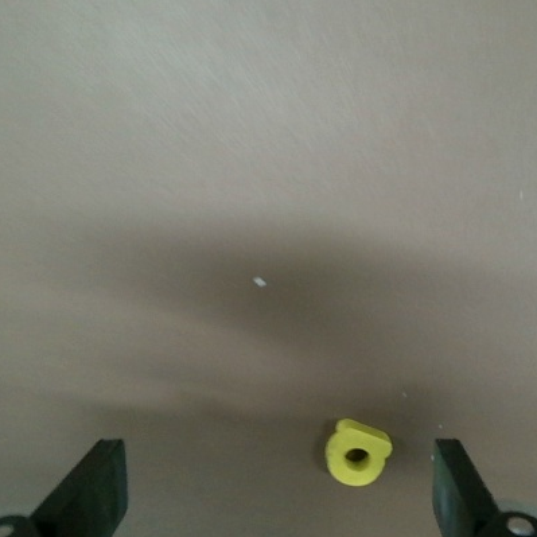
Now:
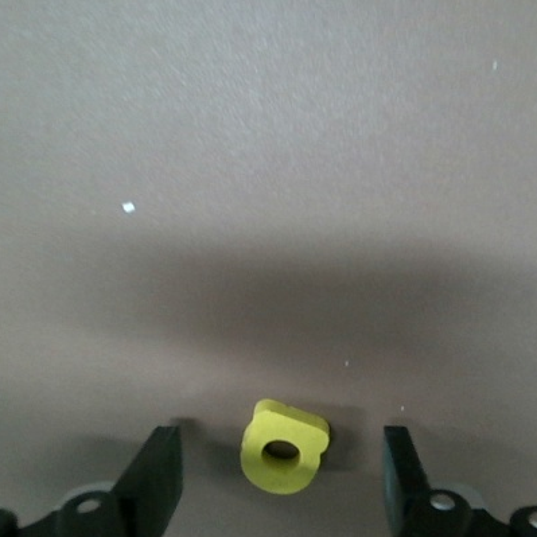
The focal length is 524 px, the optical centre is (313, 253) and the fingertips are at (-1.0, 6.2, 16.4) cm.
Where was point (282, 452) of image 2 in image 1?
[356, 456]
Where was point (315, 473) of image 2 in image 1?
[381, 471]
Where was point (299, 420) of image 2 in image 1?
[371, 434]
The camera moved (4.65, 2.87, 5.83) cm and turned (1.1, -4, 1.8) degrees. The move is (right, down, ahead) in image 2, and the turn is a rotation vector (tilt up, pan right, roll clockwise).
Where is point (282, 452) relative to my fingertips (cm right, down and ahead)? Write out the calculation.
In image 1: (356, 456)
Lens distortion: small
Corrected for the turn = (356, 456) rotated by (-1.1, 4, -1.8) degrees = (400, 467)
Shift in x = 400 - 282 = 118 px
Pixels from centre = 400 - 313 = 87 px
Depth = (focal length * move right - pixels from centre * move ahead) / shift = (524 * 4.65 - 87 * 5.83) / 118 = (2436.6 - 507.21) / 118 = 1929.39 / 118 = 16.4 cm
Right of the camera = (x - centre x) * depth / focal length = (282 - 313) * 16.4 / 524 = -1.0 cm
Down from the camera = (y - centre y) * depth / focal length = (452 - 253) * 16.4 / 524 = 6.2 cm
From the fingertips = (right, down, depth) - fingertips = (-1.0, 6.2, 16.4) - (-1.0, 6.2, 16.4) = (0.0, 0.0, 0.0) cm
Would the fingertips close on that exact spot? yes
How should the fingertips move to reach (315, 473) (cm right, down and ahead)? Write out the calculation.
In image 1: (381, 471)
Lens distortion: small
Corrected for the turn = (381, 471) rotated by (-1.1, 4, -1.8) degrees = (426, 483)
Shift in x = 426 - 315 = 111 px
Pixels from centre = 426 - 313 = 113 px
Depth = (focal length * move right - pixels from centre * move ahead) / shift = (524 * 4.65 - 113 * 5.83) / 111 = (2436.6 - 658.79) / 111 = 1777.81 / 111 = 16.0 cm
Right of the camera = (x - centre x) * depth / focal length = (315 - 313) * 16.0 / 524 = 0.1 cm
Down from the camera = (y - centre y) * depth / focal length = (473 - 253) * 16.0 / 524 = 6.7 cm
From the fingertips = (right, down, depth) - fingertips = (0.1, 6.7, 16.0) - (-1.0, 6.2, 16.4) = (1.1, 0.5, -0.4) cm
Would the fingertips close on that exact spot? yes
